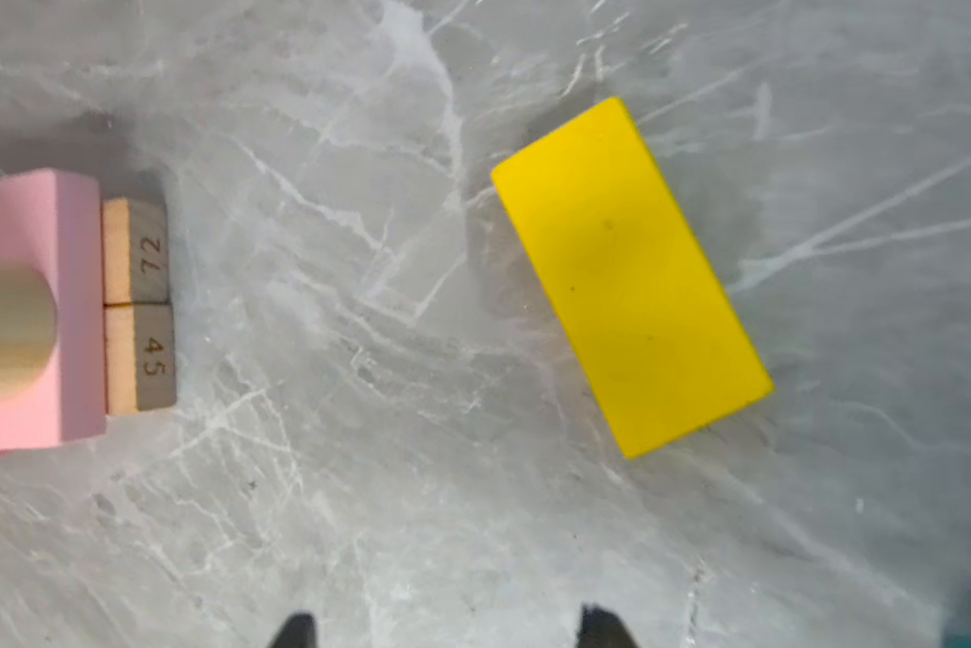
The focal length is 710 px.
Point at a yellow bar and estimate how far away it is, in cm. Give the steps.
Location: (659, 343)
Opposite edges: (554, 132), (701, 427)
Apparent size = √((701 − 554)² + (427 − 132)²) = 330 px
Real size ≈ 6.0 cm
Depth = focal length × real size / apparent size = 710 × 6.0 / 330 = 12.9 cm
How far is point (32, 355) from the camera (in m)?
0.16
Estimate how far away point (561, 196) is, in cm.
14.4
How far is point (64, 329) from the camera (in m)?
0.16
